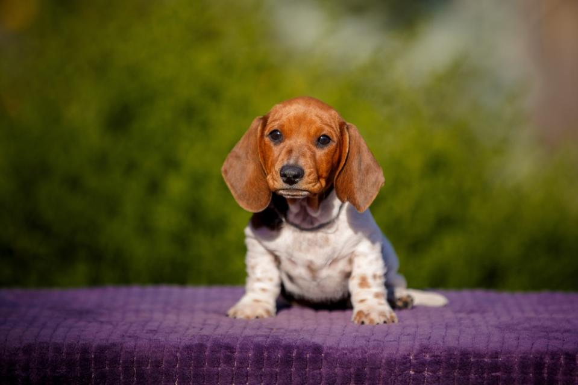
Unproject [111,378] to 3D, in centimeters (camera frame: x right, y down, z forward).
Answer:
(-74, 77, 306)

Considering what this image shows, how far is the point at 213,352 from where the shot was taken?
3.04m

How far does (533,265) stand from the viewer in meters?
6.54

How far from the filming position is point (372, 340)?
310 centimetres

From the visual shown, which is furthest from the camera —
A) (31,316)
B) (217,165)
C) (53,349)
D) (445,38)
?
(445,38)

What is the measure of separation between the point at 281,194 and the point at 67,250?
364cm

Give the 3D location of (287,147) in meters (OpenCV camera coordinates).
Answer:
(-0.01, -0.21, 3.48)

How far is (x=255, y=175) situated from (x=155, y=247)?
2984 mm

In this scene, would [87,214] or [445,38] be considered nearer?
[87,214]

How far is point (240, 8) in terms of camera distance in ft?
23.9

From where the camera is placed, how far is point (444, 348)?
9.77 ft

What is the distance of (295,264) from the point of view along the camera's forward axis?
12.3 ft

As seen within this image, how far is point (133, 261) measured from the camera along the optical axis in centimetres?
642

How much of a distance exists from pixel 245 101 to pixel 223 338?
150 inches

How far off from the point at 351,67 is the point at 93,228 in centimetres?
275

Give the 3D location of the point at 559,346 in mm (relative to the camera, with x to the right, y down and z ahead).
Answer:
(1099, 627, 3004)

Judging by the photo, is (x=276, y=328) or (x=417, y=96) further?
(x=417, y=96)

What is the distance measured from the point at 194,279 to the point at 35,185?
1.63 metres

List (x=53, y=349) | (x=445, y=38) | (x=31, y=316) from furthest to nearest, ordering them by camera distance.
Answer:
1. (x=445, y=38)
2. (x=31, y=316)
3. (x=53, y=349)

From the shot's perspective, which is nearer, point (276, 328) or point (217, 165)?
point (276, 328)

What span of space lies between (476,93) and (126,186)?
11.1 feet

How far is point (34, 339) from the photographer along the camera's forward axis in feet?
10.5

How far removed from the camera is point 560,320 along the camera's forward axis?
3.65 metres
